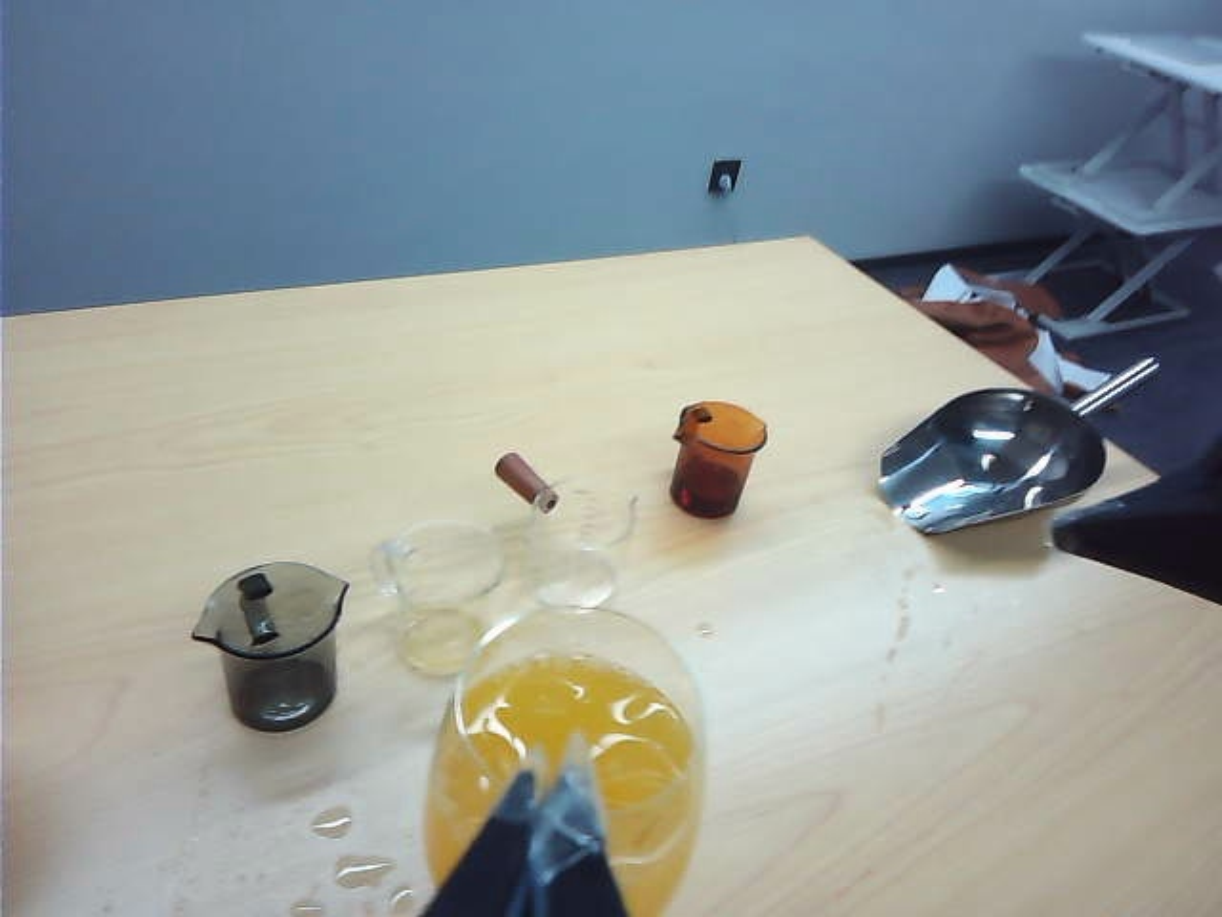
Operator: Edge to edge, how wide is the amber cup located at (716,461)?
Robot: About 4.9 cm
Operator: Tell me the actual length of the amber cup located at (716,461).
Robot: About 8.1 cm
Operator: Can you estimate how far the metal scoop located at (993,457) is from the amber cup located at (716,461)?
Robot: About 26.1 cm
